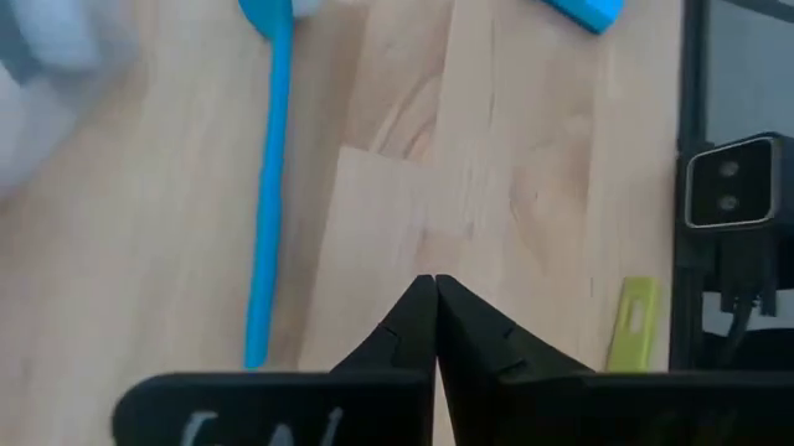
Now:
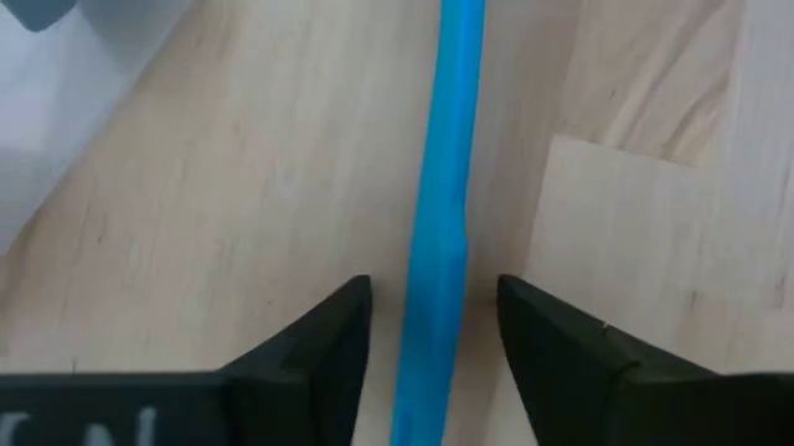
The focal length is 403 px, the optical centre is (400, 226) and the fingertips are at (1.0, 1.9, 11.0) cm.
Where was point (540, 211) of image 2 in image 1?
[333, 202]
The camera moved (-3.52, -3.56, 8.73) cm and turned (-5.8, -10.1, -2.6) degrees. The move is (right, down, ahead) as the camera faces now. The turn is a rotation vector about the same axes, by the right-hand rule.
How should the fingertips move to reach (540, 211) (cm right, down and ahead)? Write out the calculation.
In image 1: (333, 202)
Lens distortion: small
With the camera's turn undone = (333, 202) rotated by (5.8, 10.1, 2.6) degrees = (406, 160)
Shift in x = 406 - 540 = -134 px
Pixels from centre = 406 - 400 = 6 px
Depth = (focal length * move right - pixels from centre * move ahead) / shift = (403 * (-3.52) - 6 * 8.73) / (-134) = (-1418.56 - 52.38) / (-134) = -1470.94 / (-134) = 11.0 cm
Right of the camera = (x - centre x) * depth / focal length = (540 - 400) * 11.0 / 403 = 3.8 cm
Down from the camera = (y - centre y) * depth / focal length = (211 - 226) * 11.0 / 403 = -0.4 cm
Offset = (right, down, depth) - fingertips = (3.8, -0.4, 11.0) - (1.0, 1.9, 11.0) = (2.8, -2.3, 0.0) cm
Would the fingertips close on that exact spot? no
